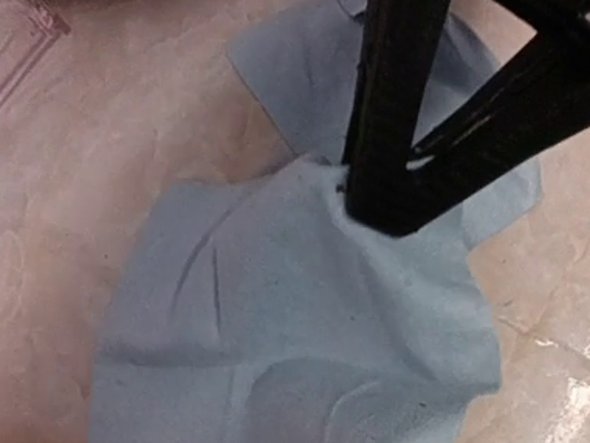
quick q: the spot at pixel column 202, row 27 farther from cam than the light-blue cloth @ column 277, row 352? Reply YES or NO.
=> YES
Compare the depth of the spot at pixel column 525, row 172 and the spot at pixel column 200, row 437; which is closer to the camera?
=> The spot at pixel column 200, row 437
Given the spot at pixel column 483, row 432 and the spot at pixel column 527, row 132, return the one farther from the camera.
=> The spot at pixel column 483, row 432
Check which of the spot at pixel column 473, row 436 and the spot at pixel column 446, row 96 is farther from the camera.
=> The spot at pixel column 446, row 96
